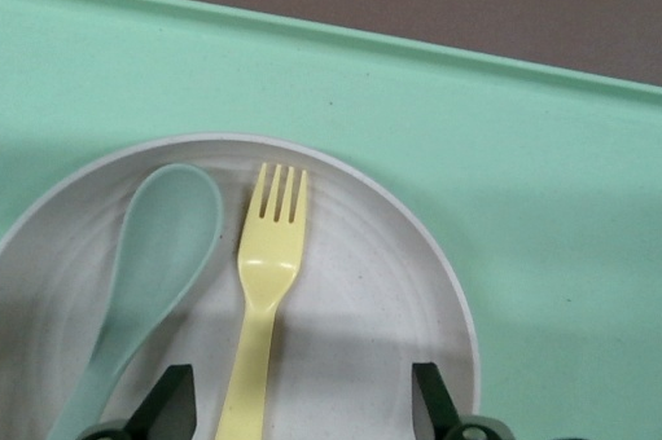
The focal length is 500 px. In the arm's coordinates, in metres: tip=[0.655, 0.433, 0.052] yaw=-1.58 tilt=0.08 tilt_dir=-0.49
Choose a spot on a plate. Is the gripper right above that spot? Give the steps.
Plate: at (375, 307)
Where the gripper would land: (305, 335)
Offset right in the image ~ 0.030 m
Offset up in the image ~ 0.012 m
Image right, in the arm's axes = (cos(yaw), sin(yaw)) = (cos(-1.58), sin(-1.58)) = (-0.009, -1.000)
Image up, in the arm's axes = (-sin(yaw), cos(yaw)) = (1.000, -0.009)
Move = offset right * image right + offset up * image up = 0.030 * (-0.009, -1.000) + 0.012 * (1.000, -0.009) = (0.012, -0.030) m
Target = tip + move = (0.655, 0.433) + (0.012, -0.030) = (0.667, 0.403) m
Distance to move = sqrt(0.012**2 + (-0.030)**2) = 0.032 m
Lined up (within 0.02 m)? 0.032 >= 0.02, so no
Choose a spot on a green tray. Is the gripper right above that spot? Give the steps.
Green tray: at (579, 197)
Where the gripper would land: (305, 335)
Offset right in the image ~ 0.121 m
Offset up in the image ~ 0.057 m
Image right, in the arm's axes = (cos(yaw), sin(yaw)) = (cos(-1.58), sin(-1.58)) = (-0.009, -1.000)
Image up, in the arm's axes = (-sin(yaw), cos(yaw)) = (1.000, -0.009)
Move = offset right * image right + offset up * image up = 0.121 * (-0.009, -1.000) + 0.057 * (1.000, -0.009) = (0.056, -0.122) m
Target = tip + move = (0.655, 0.433) + (0.056, -0.122) = (0.711, 0.311) m
Distance to move = sqrt(0.056**2 + (-0.122)**2) = 0.134 m
Lined up (within 0.02 m)? 0.134 >= 0.02, so no
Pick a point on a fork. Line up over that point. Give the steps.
Fork: at (271, 249)
Where the gripper would land: (305, 335)
Offset right in the image ~ -0.012 m
Offset up in the image ~ 0.039 m
Image right, in the arm's axes = (cos(yaw), sin(yaw)) = (cos(-1.58), sin(-1.58)) = (-0.009, -1.000)
Image up, in the arm's axes = (-sin(yaw), cos(yaw)) = (1.000, -0.009)
Move = offset right * image right + offset up * image up = -0.012 * (-0.009, -1.000) + 0.039 * (1.000, -0.009) = (0.039, 0.012) m
Target = tip + move = (0.655, 0.433) + (0.039, 0.012) = (0.694, 0.445) m
Distance to move = sqrt(0.039**2 + 0.012**2) = 0.041 m
Already lined up (within 0.02 m)? 0.041 >= 0.02, so no
